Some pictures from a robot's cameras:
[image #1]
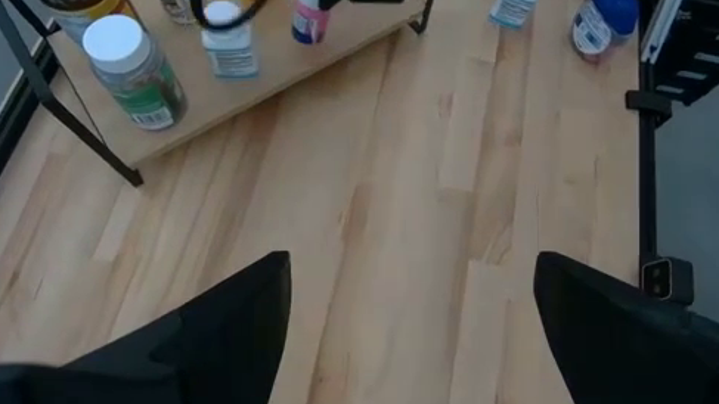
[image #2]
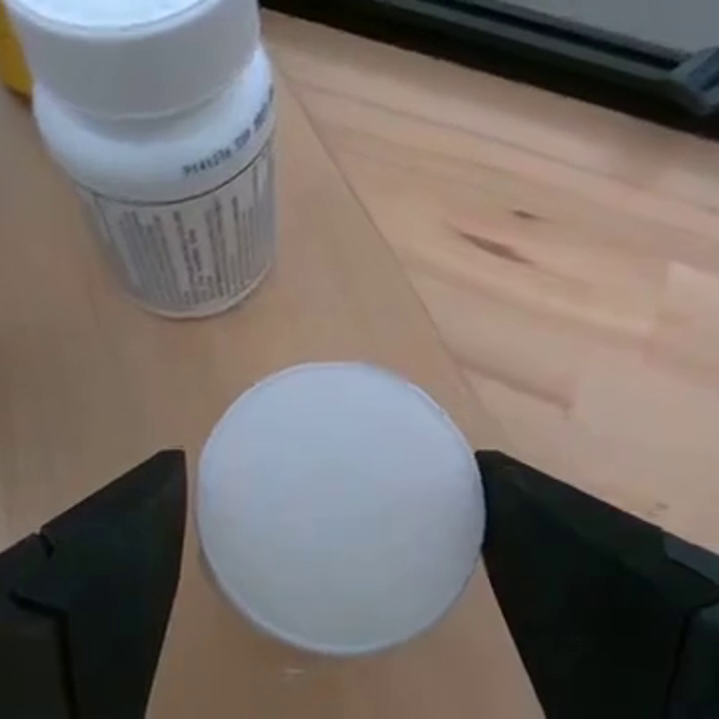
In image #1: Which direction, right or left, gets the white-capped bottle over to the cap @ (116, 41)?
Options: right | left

left

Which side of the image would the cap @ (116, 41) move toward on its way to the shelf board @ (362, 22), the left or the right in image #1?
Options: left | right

right

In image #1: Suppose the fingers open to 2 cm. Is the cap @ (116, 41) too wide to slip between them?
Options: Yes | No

Yes

